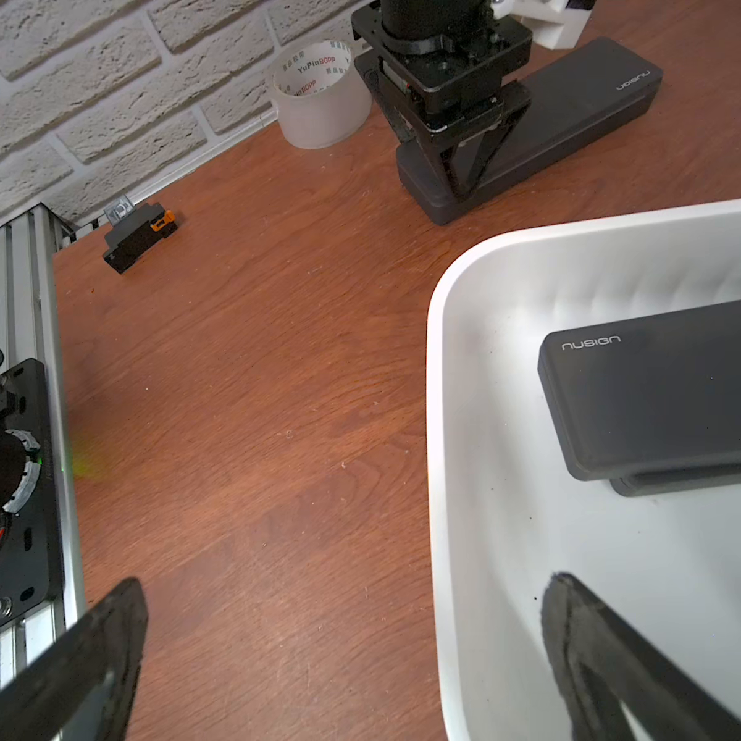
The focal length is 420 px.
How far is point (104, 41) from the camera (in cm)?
40.5
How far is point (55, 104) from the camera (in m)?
0.425
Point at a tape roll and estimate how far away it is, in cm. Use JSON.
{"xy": [322, 101], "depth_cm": 37.9}
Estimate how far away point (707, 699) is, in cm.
6.6
